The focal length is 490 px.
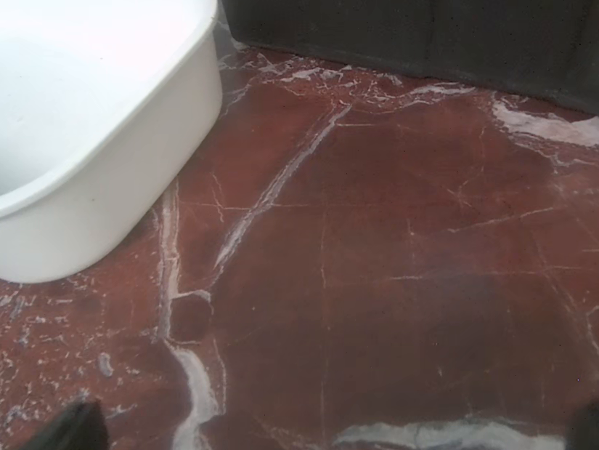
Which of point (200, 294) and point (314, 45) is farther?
point (314, 45)

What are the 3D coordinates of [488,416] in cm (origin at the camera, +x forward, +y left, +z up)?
(18.2, -6.8, -6.2)

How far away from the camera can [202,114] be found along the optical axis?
25.1cm

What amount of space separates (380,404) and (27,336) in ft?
0.48

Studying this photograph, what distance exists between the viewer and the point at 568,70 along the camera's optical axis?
22.7 cm

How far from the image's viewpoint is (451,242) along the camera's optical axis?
0.22 m

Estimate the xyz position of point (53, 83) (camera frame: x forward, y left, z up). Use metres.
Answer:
(0.313, 0.155, 0.085)

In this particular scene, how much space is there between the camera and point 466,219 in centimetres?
22.4

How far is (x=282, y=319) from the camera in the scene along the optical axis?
0.693ft

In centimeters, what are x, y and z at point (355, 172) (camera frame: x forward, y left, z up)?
(24.7, -2.9, 2.6)

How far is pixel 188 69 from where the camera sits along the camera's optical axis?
220 millimetres

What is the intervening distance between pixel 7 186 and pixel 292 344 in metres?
0.18

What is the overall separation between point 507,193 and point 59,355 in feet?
0.68

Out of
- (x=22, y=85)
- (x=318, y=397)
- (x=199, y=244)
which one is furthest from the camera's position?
(x=22, y=85)

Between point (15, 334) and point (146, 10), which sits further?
point (146, 10)

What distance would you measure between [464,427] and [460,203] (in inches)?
3.59

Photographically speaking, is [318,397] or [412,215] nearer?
[318,397]

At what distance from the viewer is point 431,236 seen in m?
0.22

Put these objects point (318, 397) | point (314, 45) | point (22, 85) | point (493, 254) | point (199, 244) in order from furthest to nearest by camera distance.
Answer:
point (22, 85) → point (314, 45) → point (199, 244) → point (493, 254) → point (318, 397)

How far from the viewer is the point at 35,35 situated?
34.0cm

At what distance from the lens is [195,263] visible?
0.23m

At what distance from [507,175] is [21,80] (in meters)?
0.30

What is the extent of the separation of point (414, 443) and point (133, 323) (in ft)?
0.40
